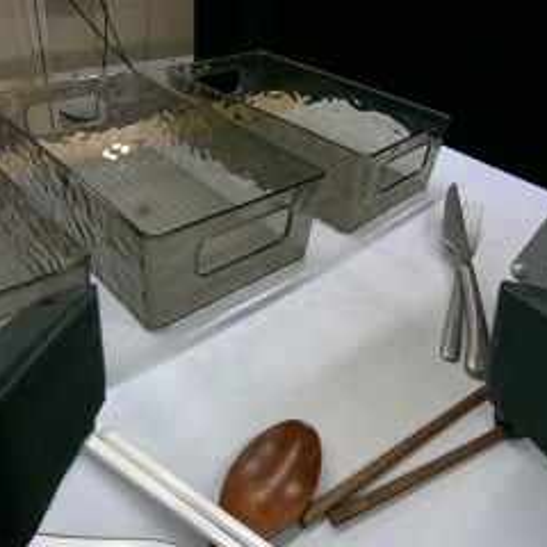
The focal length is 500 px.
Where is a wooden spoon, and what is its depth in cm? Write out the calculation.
Location: (272, 475)
Edge pixels: (241, 449), (310, 498)
Span in pixels = √((310 − 241)² + (498 − 449)²) = 85 px
Actual span ≈ 4.0 cm
Distance = focal length × actual span / span in pixels = 500 × 4.0 / 85 = 23.5 cm
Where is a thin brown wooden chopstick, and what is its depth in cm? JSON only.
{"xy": [390, 459], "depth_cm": 26.3}
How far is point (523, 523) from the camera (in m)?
0.25
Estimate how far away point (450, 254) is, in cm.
43.2
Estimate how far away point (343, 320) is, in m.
0.35
